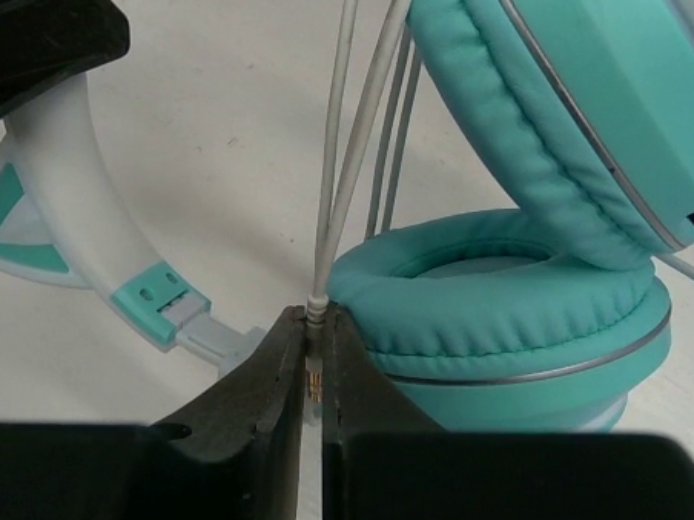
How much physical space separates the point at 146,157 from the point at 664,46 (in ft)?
0.944

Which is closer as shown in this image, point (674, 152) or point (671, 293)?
point (674, 152)

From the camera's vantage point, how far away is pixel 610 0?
0.102m

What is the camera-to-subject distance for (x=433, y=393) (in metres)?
0.132

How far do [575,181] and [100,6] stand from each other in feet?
0.461

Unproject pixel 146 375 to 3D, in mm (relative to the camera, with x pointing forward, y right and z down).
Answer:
(316, -106, 61)

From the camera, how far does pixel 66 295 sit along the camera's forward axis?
32.9cm

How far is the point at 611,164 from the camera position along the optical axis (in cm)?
11.2

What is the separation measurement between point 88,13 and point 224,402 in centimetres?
13.4

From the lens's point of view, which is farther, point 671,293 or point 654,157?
point 671,293

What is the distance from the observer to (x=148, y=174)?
0.335 m

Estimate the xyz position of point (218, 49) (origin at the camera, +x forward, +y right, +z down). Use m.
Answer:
(0.342, -0.073, -0.120)

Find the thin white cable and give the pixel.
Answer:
(338, 89)

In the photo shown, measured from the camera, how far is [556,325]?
5.08 inches

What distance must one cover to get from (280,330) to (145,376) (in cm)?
21.8

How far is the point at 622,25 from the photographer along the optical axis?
0.102 meters

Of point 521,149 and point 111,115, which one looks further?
point 111,115

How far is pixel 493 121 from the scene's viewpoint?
0.383 feet

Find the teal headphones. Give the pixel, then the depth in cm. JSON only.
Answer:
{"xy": [588, 65], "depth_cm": 10.5}
